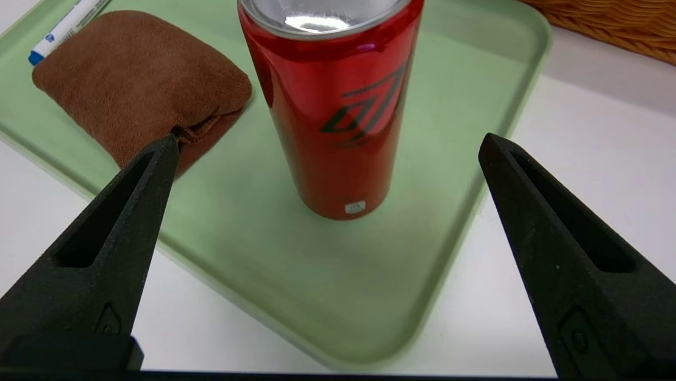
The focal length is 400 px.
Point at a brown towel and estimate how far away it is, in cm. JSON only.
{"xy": [142, 83], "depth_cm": 23.2}
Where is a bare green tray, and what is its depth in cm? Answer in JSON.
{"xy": [337, 281], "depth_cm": 21.6}
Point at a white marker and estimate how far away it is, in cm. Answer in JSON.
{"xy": [69, 21], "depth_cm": 31.8}
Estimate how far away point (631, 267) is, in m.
0.072
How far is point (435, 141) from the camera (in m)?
0.249
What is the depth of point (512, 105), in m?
0.253
